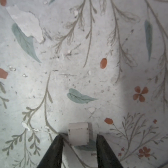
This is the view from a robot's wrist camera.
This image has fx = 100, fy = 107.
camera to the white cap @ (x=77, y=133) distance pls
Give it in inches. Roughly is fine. 4
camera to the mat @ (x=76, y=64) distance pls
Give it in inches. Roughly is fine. 3
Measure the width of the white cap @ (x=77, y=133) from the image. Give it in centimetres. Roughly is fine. 2
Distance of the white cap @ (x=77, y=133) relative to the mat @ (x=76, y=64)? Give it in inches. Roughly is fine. 2
